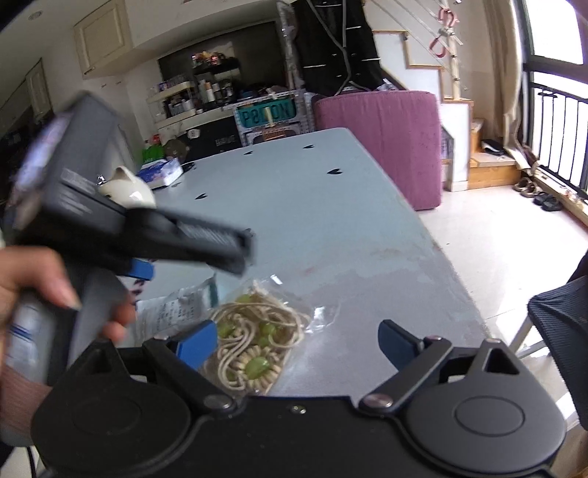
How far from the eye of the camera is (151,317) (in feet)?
0.81

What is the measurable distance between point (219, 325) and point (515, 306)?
1.30 m

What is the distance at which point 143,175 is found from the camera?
0.60m

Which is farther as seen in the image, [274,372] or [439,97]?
[439,97]

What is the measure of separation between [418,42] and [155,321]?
1896 millimetres

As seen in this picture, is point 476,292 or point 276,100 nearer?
point 476,292

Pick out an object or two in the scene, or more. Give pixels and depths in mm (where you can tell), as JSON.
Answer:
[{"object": "dark chair", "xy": [562, 331]}, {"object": "pink sofa", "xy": [382, 136], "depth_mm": 1393}]

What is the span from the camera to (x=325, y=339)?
7.73 inches

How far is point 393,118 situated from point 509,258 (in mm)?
1007

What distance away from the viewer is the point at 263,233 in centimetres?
33.6

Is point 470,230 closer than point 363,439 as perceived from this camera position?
No

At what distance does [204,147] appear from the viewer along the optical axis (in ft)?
5.48

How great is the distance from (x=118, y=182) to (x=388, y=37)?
162.9 centimetres

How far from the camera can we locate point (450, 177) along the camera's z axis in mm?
1733

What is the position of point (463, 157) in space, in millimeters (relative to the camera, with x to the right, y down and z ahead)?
(1175, -703, 1631)

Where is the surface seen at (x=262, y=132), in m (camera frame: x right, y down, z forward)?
(-0.229, -0.747, 1.545)

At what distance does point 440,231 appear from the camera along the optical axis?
146.7 centimetres

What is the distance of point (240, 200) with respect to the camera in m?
0.43
